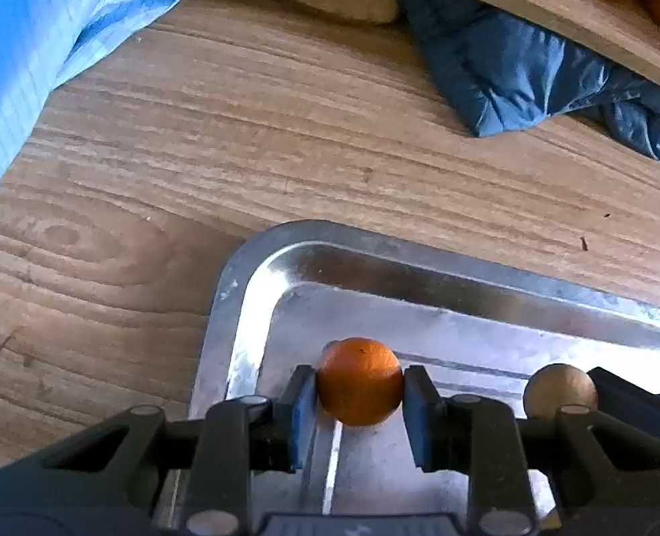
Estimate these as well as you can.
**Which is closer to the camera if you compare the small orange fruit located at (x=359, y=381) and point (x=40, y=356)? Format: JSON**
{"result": "small orange fruit located at (x=359, y=381)"}

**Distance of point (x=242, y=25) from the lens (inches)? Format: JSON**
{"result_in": 9.5}

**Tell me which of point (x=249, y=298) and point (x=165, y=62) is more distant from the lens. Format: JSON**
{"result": "point (x=165, y=62)"}

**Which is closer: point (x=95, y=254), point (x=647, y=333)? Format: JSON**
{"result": "point (x=95, y=254)"}

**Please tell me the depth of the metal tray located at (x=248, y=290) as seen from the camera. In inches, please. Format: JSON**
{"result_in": 7.1}

